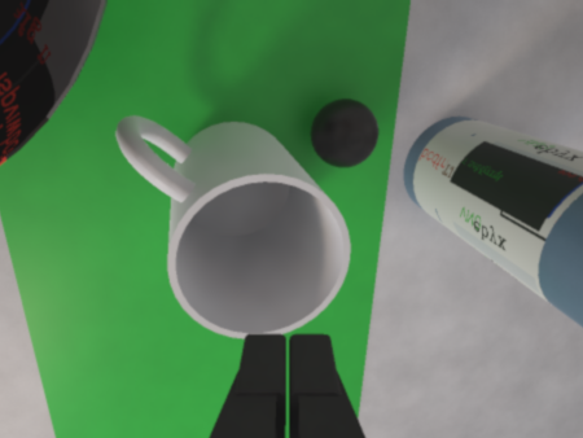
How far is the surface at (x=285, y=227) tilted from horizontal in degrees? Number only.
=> 90
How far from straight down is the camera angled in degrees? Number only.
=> 26
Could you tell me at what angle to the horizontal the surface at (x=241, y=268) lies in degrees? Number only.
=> 90
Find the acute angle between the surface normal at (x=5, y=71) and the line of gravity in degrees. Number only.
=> 53
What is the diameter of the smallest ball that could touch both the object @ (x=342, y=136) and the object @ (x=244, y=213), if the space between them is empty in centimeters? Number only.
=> 1.4
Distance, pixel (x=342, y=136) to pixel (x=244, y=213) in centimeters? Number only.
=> 8.2
